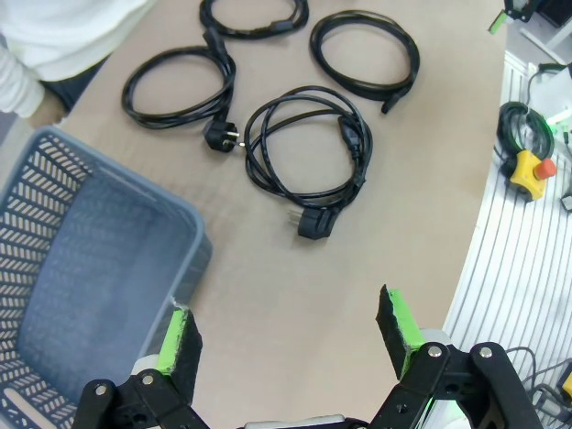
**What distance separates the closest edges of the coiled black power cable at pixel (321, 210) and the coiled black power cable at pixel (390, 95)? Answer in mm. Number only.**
10

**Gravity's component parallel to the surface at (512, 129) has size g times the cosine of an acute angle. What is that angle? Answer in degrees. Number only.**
82

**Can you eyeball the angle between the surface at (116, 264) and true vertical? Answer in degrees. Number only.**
89

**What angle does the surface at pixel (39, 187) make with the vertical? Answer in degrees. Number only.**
2

